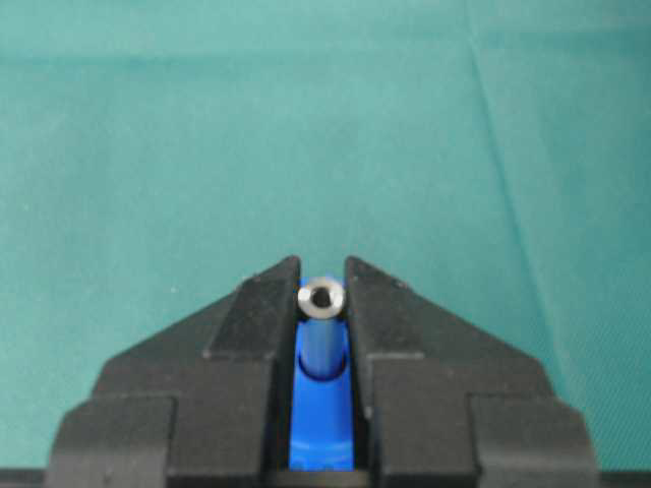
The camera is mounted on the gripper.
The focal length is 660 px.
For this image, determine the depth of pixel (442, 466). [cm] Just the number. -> 7.8
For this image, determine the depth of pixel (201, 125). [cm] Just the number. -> 27.4
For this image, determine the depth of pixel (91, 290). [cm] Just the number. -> 23.8
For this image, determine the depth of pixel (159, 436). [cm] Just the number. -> 7.9
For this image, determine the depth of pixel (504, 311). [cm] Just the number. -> 24.0
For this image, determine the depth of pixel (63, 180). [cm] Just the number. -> 25.9
